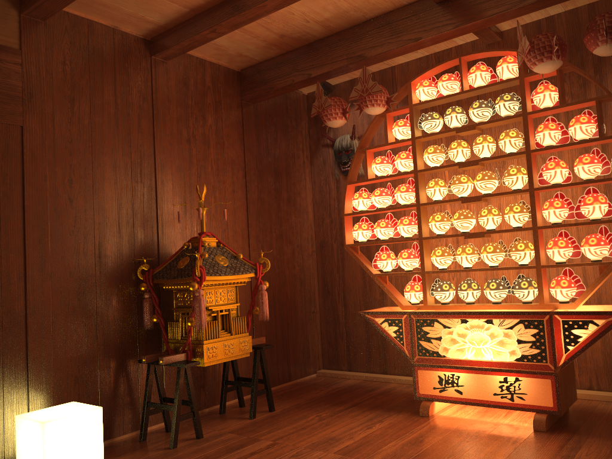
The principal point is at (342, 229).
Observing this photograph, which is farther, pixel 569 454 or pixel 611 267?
pixel 611 267

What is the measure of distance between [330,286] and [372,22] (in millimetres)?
2229

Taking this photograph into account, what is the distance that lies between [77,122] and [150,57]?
74cm

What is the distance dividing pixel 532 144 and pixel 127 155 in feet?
8.10

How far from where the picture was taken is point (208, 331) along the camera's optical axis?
312 centimetres

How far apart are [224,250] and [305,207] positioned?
57.0 inches

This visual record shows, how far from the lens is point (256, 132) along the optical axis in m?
4.28

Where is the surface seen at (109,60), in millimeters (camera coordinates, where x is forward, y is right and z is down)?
(3291, -1453, -1052)

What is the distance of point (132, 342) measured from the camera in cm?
324

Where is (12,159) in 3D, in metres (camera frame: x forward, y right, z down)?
(2.79, -1.74, -0.37)

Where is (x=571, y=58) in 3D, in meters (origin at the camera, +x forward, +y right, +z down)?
(3.50, 1.51, -1.13)

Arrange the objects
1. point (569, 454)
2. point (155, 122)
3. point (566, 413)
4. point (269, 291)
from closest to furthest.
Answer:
point (569, 454) → point (566, 413) → point (155, 122) → point (269, 291)

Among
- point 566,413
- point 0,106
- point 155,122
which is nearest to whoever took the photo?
point 0,106

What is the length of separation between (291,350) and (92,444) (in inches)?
78.2

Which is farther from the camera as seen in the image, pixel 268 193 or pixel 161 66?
pixel 268 193

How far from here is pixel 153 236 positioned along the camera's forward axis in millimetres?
3428

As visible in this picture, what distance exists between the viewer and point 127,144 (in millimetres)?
3336

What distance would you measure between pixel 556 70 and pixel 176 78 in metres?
2.47

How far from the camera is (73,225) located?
119 inches

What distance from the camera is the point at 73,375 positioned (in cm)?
293

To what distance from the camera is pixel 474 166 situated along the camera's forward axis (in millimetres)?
3244

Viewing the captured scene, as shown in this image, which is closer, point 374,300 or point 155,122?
point 155,122

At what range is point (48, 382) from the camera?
2.82 m
